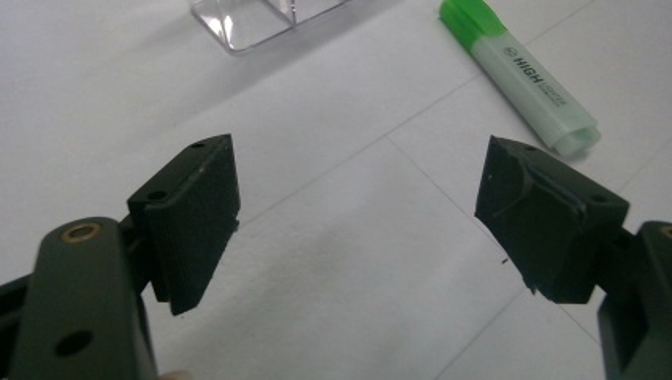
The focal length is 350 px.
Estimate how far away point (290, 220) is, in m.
0.150
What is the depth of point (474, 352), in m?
0.128
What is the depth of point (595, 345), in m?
0.130
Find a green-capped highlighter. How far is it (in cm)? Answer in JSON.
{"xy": [561, 121], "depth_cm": 16.5}
